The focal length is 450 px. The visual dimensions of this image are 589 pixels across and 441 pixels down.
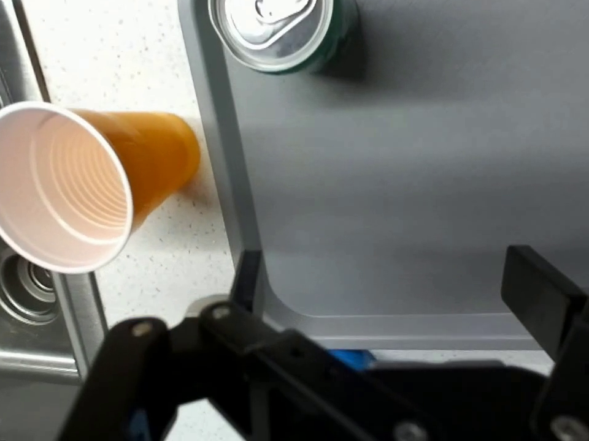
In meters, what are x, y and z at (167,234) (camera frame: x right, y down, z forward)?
(-0.103, 0.011, 0.365)

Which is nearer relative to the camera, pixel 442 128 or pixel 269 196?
pixel 442 128

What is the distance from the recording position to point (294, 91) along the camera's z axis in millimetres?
300

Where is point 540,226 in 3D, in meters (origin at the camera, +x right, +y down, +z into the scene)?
(0.161, 0.004, 0.293)

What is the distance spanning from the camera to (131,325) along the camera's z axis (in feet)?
0.35

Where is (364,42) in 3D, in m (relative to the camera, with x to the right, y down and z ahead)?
(0.044, -0.112, 0.279)

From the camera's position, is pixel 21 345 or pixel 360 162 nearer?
pixel 360 162

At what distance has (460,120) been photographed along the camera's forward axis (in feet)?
0.93

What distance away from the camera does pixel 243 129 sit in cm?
31.7

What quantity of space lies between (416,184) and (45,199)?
0.24 meters

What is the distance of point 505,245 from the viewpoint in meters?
0.30

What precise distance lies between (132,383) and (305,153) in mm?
241

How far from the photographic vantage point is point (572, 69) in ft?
0.85

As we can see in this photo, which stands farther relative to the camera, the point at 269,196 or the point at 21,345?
the point at 21,345

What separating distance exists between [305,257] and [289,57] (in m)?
0.18

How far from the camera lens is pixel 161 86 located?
32.3 cm

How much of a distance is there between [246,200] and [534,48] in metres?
0.21

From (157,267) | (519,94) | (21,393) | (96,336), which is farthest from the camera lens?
(21,393)

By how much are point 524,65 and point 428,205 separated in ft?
0.34

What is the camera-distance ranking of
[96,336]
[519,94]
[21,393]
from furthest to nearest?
[21,393] → [96,336] → [519,94]

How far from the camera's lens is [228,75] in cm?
30.5

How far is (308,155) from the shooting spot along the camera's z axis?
12.31 inches

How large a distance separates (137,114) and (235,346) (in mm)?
226
